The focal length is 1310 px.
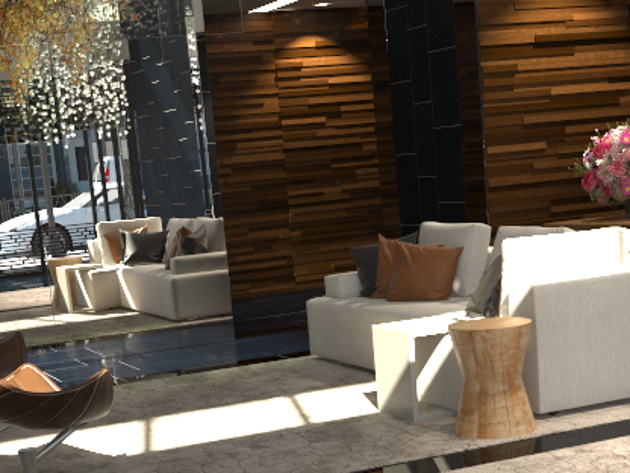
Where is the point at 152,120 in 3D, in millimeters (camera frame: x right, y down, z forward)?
(-1219, -845, 9952)

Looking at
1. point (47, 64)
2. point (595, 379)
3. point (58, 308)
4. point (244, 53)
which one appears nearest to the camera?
point (595, 379)

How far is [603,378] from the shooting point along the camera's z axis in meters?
6.42

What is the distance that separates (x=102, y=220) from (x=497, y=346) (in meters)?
4.57

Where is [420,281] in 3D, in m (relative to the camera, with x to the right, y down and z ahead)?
(0.64, 0.28, 8.05)

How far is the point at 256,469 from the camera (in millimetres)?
5772

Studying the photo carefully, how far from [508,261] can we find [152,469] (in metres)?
2.04

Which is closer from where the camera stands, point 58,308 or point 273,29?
point 58,308

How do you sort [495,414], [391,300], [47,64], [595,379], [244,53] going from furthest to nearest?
1. [244,53]
2. [47,64]
3. [391,300]
4. [595,379]
5. [495,414]

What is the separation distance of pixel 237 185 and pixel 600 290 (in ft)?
24.0

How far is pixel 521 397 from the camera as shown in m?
6.06

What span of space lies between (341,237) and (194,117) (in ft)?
13.2

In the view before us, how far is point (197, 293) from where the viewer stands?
398 inches

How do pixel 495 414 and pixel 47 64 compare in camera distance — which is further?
pixel 47 64

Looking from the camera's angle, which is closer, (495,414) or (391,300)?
(495,414)

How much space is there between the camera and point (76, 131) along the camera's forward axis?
31.9 ft

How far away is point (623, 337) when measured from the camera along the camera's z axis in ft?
21.2

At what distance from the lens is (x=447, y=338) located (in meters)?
6.57

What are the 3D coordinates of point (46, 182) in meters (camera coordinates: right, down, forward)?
(-1.96, -0.38, 9.63)

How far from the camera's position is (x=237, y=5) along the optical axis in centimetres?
923

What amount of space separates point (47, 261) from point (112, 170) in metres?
0.83

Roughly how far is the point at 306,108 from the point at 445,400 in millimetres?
7369

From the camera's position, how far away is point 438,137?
10119mm
